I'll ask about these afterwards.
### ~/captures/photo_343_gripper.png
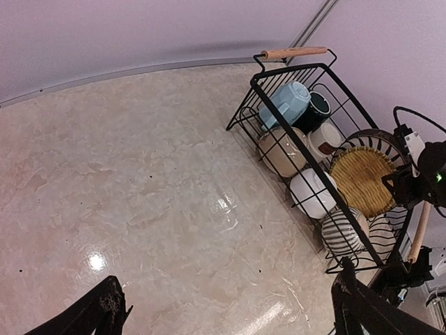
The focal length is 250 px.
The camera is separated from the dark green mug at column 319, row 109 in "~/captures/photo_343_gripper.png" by 542 millimetres.
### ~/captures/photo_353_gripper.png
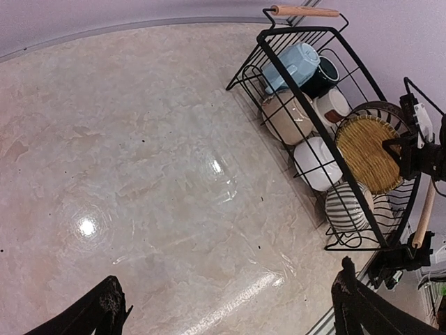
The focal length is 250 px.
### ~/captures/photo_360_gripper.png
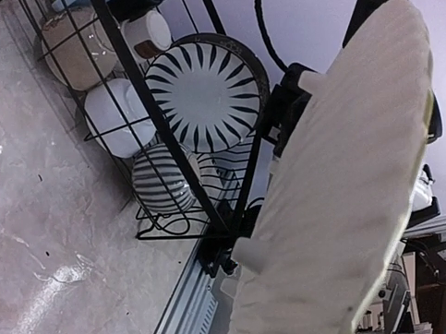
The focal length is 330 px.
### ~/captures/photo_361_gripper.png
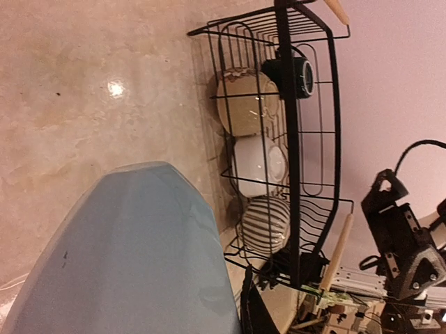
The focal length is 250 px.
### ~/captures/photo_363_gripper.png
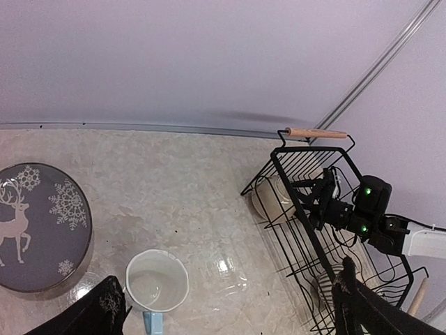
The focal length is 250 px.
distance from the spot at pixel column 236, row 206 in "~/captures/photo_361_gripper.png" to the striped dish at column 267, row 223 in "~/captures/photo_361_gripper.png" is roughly 105 millimetres
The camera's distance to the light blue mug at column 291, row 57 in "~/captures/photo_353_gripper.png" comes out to 428 millimetres.
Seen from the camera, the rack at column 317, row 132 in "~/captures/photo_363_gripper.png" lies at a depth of 516 millimetres.
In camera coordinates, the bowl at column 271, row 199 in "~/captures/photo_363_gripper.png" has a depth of 536 millimetres.
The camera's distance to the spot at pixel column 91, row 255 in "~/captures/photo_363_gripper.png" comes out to 348 millimetres.
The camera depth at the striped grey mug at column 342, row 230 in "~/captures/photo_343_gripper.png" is 410 millimetres.
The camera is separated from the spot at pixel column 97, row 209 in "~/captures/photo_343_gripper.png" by 360 millimetres.
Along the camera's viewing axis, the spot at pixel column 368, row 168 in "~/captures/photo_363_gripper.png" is 740 millimetres out.
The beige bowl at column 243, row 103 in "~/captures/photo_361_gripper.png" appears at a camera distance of 339 millimetres.
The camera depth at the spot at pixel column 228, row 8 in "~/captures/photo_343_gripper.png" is 513 millimetres.
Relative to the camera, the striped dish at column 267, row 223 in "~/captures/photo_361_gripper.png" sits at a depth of 372 millimetres.
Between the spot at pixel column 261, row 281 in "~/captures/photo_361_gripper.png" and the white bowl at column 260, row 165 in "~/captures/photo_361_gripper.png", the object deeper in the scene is the spot at pixel column 261, row 281 in "~/captures/photo_361_gripper.png".
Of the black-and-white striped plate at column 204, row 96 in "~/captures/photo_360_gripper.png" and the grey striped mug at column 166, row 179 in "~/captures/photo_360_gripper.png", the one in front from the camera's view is the grey striped mug.
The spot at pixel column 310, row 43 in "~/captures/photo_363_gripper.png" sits 535 millimetres from the camera.
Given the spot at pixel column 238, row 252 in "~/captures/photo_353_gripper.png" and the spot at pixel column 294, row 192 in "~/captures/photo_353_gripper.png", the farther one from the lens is the spot at pixel column 294, row 192 in "~/captures/photo_353_gripper.png".
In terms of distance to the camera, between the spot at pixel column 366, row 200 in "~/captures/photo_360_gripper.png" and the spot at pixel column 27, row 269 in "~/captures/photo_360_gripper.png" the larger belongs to the spot at pixel column 27, row 269 in "~/captures/photo_360_gripper.png".
